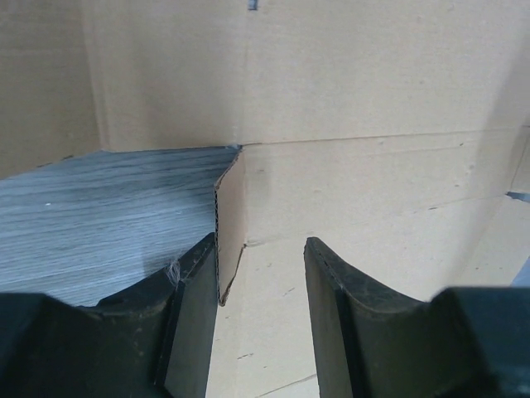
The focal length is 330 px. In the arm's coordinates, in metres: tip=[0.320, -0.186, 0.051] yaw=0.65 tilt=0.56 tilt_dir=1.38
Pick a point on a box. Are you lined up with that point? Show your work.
Box: pixel (376, 115)
Spot straight below the gripper: (240, 210)
Offset right in the image ≈ 0.092 m
Offset up in the image ≈ 0.038 m
Image right, in the arm's axes = (cos(yaw), sin(yaw)) = (cos(0.65), sin(0.65)) = (0.796, 0.605)
Image up, in the arm's axes = (-sin(yaw), cos(yaw)) = (-0.605, 0.796)
Move = offset right × image right + offset up × image up = 0.092 × (0.796, 0.605) + 0.038 × (-0.605, 0.796) = (0.050, 0.086) m
Goal = tip + move = (0.320, -0.186) + (0.050, 0.086) = (0.370, -0.100) m
Length of the move = √(0.050² + 0.086²) = 0.099 m
Lined up (within 0.02 m)? 0.099 ≥ 0.02, so no
